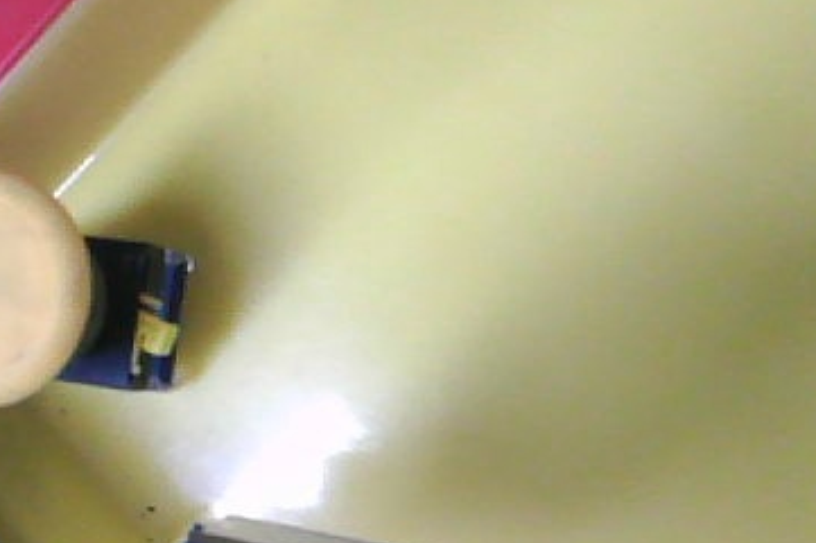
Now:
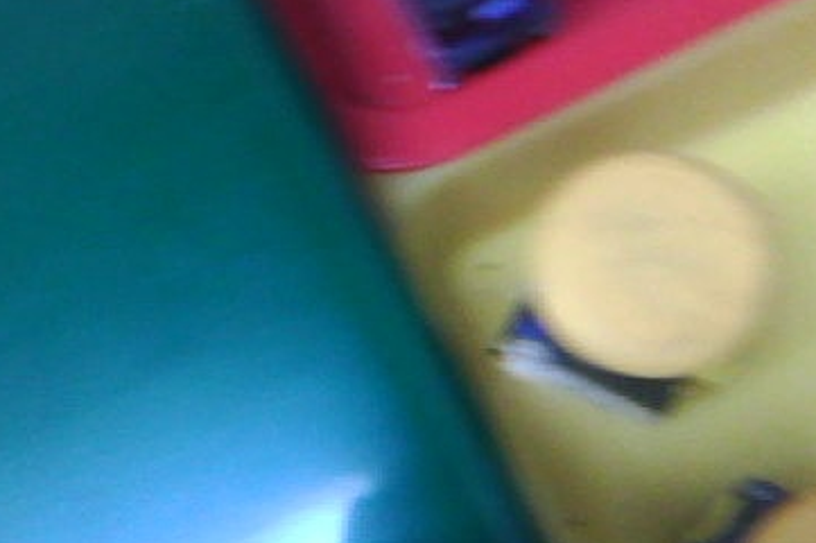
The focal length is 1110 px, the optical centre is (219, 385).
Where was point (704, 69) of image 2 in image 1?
[86, 32]
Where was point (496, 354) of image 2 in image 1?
hidden
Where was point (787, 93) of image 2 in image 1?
[208, 16]
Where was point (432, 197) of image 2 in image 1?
out of view
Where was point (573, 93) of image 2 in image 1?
out of view
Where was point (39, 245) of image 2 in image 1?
out of view
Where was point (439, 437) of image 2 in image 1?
out of view
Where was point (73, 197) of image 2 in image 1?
out of view
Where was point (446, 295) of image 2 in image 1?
out of view
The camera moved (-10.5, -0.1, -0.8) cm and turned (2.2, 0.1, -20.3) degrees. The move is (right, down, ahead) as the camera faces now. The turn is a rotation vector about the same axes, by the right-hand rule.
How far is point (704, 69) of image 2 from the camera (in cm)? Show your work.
Match in image 1: (86, 32)
Lens distortion: small
Without the rotation = (86, 32) rotated by (-2.2, -0.1, 20.3) degrees = (207, 53)
Disparity in x = 207 - 704 = -497 px
Pixels from centre = 207 - 219 = -12 px
Depth = (focal length * move right - pixels from centre * move ahead) / disparity = (1110 * (-10.5) - (-12) * (-0.8)) / (-497) = (-11655 - 9.6) / (-497) = -11664.6 / (-497) = 23.5 cm
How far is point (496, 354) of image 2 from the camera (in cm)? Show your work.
Match in image 1: hidden, so can't triangulate
Estimated depth ≈ 26.2 cm
